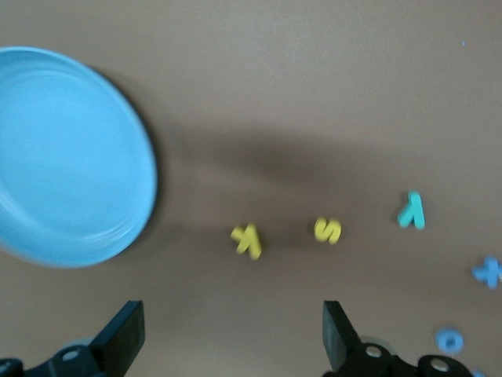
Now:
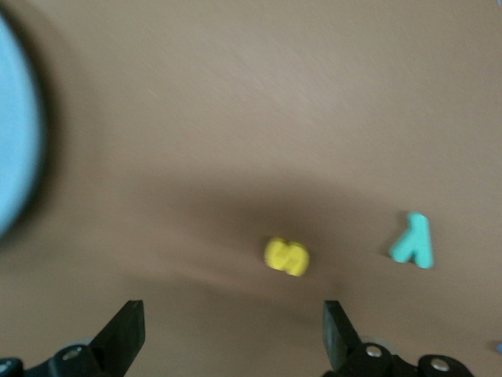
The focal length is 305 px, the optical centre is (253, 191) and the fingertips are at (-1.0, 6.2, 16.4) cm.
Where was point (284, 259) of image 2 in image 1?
[324, 232]
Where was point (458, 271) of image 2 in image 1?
[443, 228]
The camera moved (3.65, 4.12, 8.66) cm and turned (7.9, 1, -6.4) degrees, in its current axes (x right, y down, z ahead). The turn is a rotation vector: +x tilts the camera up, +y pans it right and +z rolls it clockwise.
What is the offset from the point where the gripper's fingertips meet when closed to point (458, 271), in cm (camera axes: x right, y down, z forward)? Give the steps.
Same point in image 1: (443, 228)
Lens distortion: small
With the camera's turn undone = (443, 228) rotated by (-7.9, -1, 6.4) degrees = (434, 292)
Shift in x = 434 - 458 = -24 px
Pixels from centre = 434 - 253 = 181 px
Depth = (focal length * move right - pixels from centre * move ahead) / shift = (305 * 3.65 - 181 * 8.66) / (-24) = (1113.25 - 1567.46) / (-24) = -454.21 / (-24) = 18.9 cm
Right of the camera: about 12.9 cm
Down from the camera: about 5.0 cm
From the fingertips = (right, down, depth) - fingertips = (12.9, 5.0, 18.9) - (-1.0, 6.2, 16.4) = (13.9, -1.2, 2.5) cm
If I closed now, would that point be between the fingertips? no
